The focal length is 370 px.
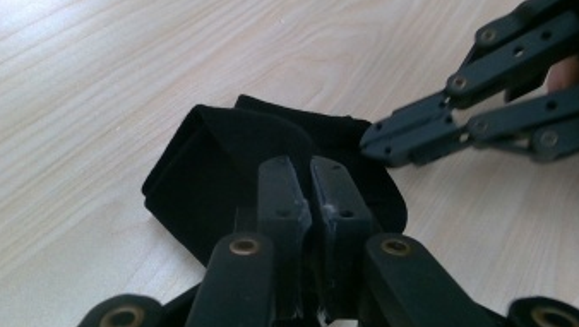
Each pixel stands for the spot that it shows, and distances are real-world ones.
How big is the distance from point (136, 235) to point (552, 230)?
21.4 cm

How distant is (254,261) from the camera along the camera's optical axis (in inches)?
2.67

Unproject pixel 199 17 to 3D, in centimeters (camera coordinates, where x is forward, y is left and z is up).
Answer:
(21.9, 5.4, 8.7)

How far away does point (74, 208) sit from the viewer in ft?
0.518

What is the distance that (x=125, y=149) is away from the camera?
175 millimetres

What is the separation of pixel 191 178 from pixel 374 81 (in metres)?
0.135

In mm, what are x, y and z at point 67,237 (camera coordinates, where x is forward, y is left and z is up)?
(152, 95, -32)

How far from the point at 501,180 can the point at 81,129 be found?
0.224m

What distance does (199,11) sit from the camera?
22.2 centimetres

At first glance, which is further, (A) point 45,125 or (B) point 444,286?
(A) point 45,125

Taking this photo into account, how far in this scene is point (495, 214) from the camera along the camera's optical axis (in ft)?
0.671

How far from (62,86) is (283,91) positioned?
0.379 ft

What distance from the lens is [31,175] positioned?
0.160 metres

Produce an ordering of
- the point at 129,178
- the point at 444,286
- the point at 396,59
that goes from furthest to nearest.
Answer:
1. the point at 396,59
2. the point at 129,178
3. the point at 444,286

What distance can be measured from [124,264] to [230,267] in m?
0.109

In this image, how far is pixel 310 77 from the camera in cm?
21.7

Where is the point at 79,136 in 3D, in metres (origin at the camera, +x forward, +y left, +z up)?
(0.172, 0.101, 0.013)

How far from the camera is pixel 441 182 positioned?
0.206 m

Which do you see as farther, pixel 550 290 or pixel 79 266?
pixel 550 290

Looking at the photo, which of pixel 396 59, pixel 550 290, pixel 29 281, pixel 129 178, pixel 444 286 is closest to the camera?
pixel 444 286

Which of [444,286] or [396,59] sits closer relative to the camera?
[444,286]

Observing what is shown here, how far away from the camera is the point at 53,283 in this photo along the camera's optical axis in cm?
14.4

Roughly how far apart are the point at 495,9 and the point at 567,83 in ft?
0.487
